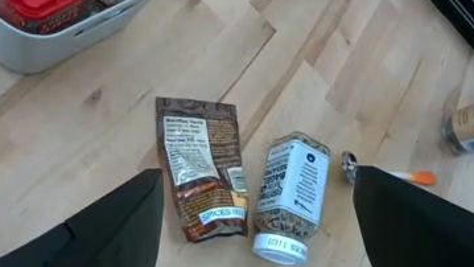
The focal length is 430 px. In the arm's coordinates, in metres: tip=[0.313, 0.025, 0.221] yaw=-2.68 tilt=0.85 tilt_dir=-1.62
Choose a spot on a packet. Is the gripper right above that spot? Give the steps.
Packet: at (200, 171)
Going straight down, the gripper lands at: (79, 240)
Gap right in the image ≈ 0.087 m
Gap up in the image ≈ 0.057 m
Image right, in the arm's axes = (cos(yaw), sin(yaw)) = (cos(-2.68), sin(-2.68)) = (-0.895, -0.445)
Image up, in the arm's axes = (-sin(yaw), cos(yaw)) = (0.445, -0.895)
Move = gap right × image right + gap up × image up = 0.087 × (-0.895, -0.445) + 0.057 × (0.445, -0.895) = (-0.052, -0.090) m
New position = tip + move = (0.313, 0.025) + (-0.052, -0.090) = (0.261, -0.065) m
Distance to move = √((-0.052)² + (-0.090)²) = 0.104 m
Lined up (within 0.02 m)? 0.104 ≥ 0.02, so no
